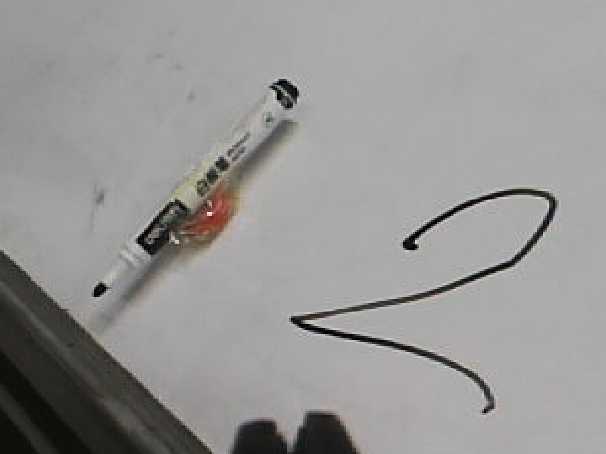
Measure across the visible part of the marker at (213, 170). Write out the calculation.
Real span ≈ 13.6 cm
Opposite edges: (98, 295), (293, 85)
Span in the image = √((293 − 98)² + (295 − 85)²) = 287 px
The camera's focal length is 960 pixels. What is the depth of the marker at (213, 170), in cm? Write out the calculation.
Depth = focal length × real span ÷ span in the image = 960 × 13.6 ÷ 287 = 45.5 cm
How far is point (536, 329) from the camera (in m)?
0.356
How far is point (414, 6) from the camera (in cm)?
48.7
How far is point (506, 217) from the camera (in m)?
0.390
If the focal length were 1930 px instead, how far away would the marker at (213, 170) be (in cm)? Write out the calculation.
Depth = focal length × real span ÷ span in the image = 1930 × 13.6 ÷ 287 = 91.5 cm
